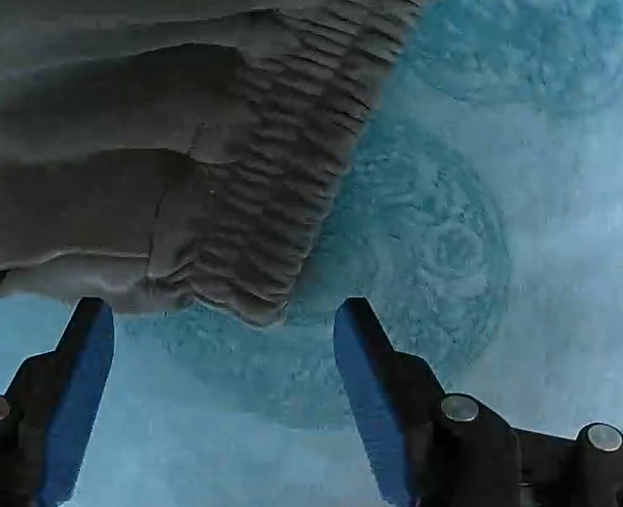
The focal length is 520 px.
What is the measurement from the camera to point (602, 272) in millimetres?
163

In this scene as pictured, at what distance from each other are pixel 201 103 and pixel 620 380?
0.596ft

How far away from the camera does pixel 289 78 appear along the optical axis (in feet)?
0.506

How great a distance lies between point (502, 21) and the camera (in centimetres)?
15.6

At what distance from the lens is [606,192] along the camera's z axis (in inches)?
6.22

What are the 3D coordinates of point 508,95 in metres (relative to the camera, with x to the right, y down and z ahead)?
(0.069, -0.050, 0.162)

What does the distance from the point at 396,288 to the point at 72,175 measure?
0.122 m

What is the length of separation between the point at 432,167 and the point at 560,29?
0.219 feet

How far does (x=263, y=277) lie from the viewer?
17.7 centimetres

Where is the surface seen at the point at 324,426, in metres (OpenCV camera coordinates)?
(0.007, 0.072, 0.208)

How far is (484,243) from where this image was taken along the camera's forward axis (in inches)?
6.88

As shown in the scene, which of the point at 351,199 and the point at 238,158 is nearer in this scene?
the point at 238,158

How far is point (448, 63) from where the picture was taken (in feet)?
0.541

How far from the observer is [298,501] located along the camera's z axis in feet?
0.729

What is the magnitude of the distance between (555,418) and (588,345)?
0.031 metres

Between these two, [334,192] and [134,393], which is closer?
[334,192]

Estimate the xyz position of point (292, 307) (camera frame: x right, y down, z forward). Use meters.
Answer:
(-0.007, 0.021, 0.201)

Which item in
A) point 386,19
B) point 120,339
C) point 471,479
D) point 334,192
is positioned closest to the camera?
point 471,479

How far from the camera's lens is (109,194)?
0.549ft

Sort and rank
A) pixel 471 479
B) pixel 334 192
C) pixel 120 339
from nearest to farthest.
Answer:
pixel 471 479 < pixel 334 192 < pixel 120 339

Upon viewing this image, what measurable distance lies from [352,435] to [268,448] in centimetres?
4.0

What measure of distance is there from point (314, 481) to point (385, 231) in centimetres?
11.6
